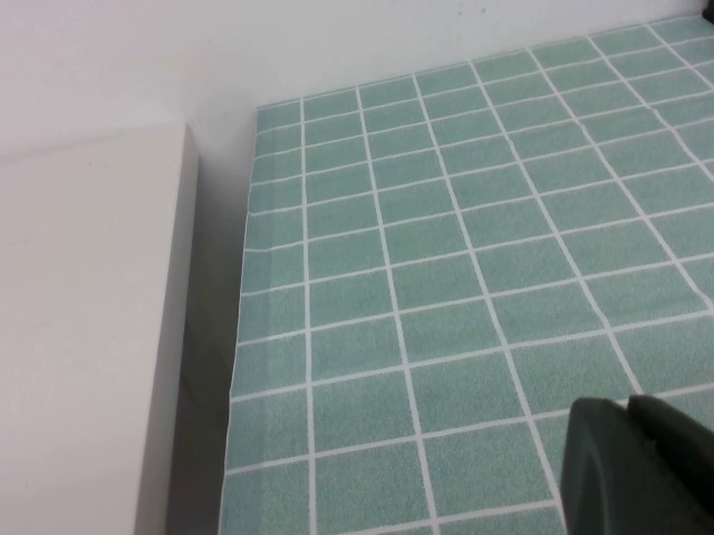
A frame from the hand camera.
does the white ledge near (x=78, y=334) sit further than 80 cm away from the lens -> no
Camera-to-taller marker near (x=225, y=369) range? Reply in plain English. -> I don't see any taller marker in this image.
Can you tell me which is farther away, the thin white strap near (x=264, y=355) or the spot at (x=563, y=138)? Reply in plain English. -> There isn't a thin white strap in this view.
distance from camera to the spot at (x=315, y=165)? Reply in plain English. -> From the lens, the spot at (x=315, y=165) is about 51 cm away.
